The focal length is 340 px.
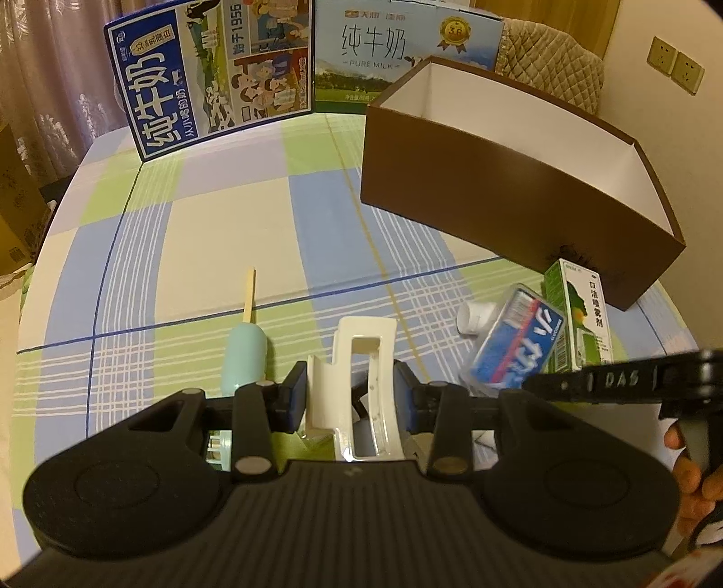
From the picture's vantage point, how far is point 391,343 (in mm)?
160

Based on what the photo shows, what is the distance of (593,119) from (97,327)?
660mm

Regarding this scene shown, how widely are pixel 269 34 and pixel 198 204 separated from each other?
25.3cm

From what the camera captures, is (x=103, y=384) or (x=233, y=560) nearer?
(x=233, y=560)

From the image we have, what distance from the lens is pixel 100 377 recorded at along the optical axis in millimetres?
228

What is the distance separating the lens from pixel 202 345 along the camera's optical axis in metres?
0.257

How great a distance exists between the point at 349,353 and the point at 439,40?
459 mm

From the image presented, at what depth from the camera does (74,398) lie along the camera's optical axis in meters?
0.212

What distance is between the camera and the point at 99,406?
21.3cm

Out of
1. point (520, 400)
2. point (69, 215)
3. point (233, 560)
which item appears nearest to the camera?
point (233, 560)

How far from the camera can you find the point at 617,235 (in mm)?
238

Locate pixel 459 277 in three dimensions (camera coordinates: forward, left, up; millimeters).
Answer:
(312, -102, 10)

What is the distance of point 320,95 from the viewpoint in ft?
1.524

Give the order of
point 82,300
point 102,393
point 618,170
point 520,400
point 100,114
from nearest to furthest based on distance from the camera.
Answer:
point 520,400
point 102,393
point 82,300
point 618,170
point 100,114

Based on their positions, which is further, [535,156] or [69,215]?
[535,156]

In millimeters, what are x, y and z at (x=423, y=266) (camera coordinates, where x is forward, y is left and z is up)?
(317, -67, 20)

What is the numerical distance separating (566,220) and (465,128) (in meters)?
0.281

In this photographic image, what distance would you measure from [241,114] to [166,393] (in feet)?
1.296

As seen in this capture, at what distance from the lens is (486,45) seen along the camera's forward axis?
0.370 metres

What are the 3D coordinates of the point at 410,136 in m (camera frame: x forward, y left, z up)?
(0.274, -0.051, 0.133)

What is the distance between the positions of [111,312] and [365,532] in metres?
0.324

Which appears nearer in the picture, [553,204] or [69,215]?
[553,204]

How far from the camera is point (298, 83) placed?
435 mm
